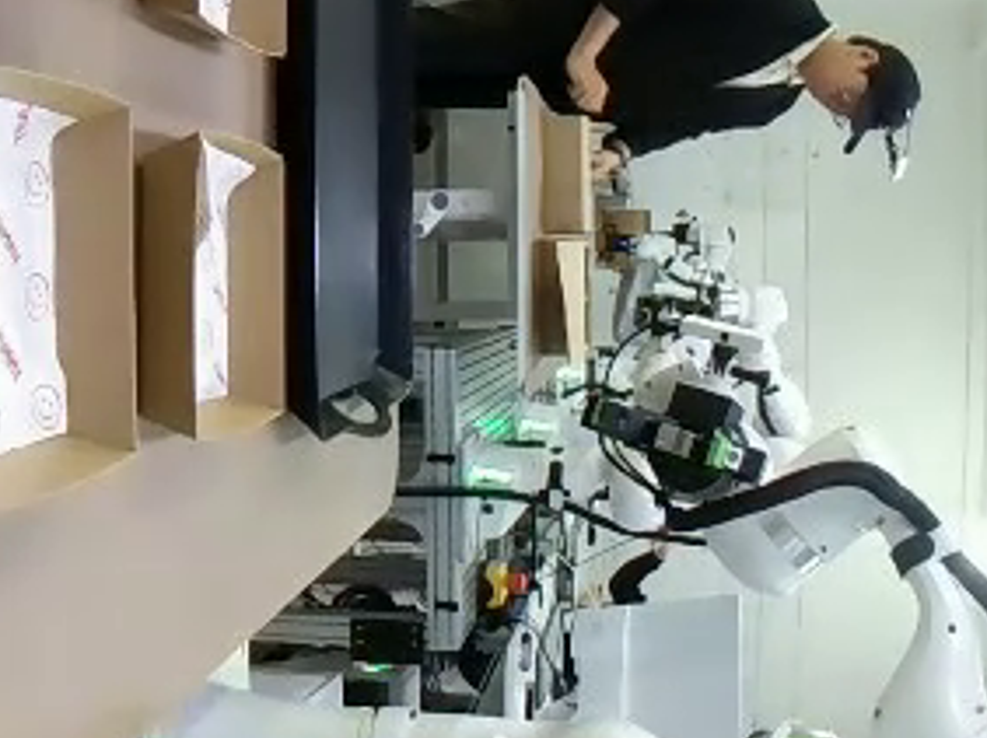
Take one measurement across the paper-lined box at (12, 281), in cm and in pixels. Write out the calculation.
Physical size ≈ 15.8 cm
Opposite edges: (12, 71), (12, 505)
Apparent size = 505 - 71 = 434 px
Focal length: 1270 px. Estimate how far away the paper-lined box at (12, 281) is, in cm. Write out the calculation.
Depth = focal length · physical size / apparent size = 1270 · 15.8 / 434 = 46.2 cm
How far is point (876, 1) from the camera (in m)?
4.522
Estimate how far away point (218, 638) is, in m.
0.722
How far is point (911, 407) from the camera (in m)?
4.600
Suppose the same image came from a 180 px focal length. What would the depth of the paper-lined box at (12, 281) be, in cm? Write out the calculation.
Depth = focal length · physical size / apparent size = 180 · 15.8 / 434 = 6.6 cm
